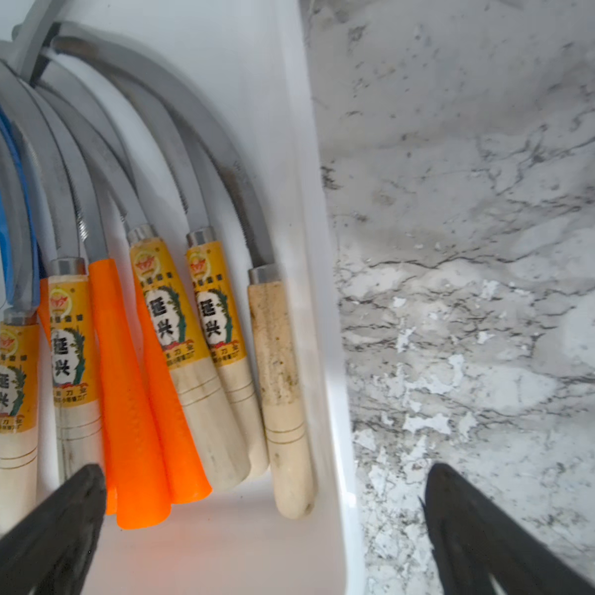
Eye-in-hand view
The approach depth from the fingertips to the orange-handled sickle @ 136,463 is about 6.6 centimeters.
The lateral correction needed for the orange-handled sickle @ 136,463 is to the left.
